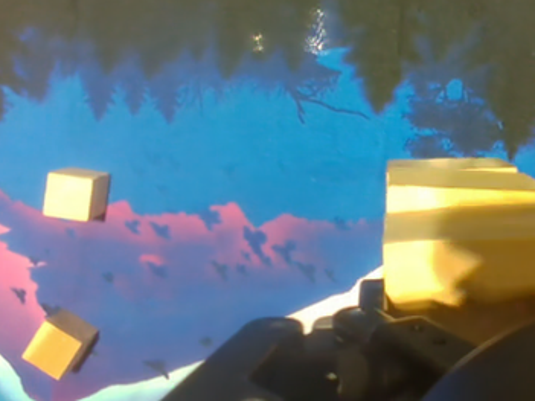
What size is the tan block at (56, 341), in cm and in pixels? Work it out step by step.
Actual size ≈ 3.6 cm
Opposite edges: (38, 329), (82, 359)
Size in pixels = √((82 - 38)² + (359 - 329)²) = 53 px
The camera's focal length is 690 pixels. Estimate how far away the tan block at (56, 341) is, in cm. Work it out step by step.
Depth = focal length × actual size / size in pixels = 690 × 3.6 / 53 = 46.9 cm
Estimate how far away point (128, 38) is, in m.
0.480
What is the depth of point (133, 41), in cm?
48.0
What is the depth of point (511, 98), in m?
0.480
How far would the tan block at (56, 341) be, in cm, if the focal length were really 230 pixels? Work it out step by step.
Depth = focal length × actual size / size in pixels = 230 × 3.6 / 53 = 15.6 cm
